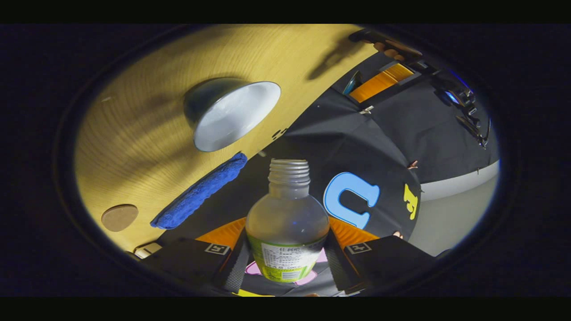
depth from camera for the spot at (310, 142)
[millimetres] 584 mm.
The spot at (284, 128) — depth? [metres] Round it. 0.55 m.
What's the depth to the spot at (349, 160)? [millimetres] 557 mm.
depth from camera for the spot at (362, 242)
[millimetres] 69 mm.
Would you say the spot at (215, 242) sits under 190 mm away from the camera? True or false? True.
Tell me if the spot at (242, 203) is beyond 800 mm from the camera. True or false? False.
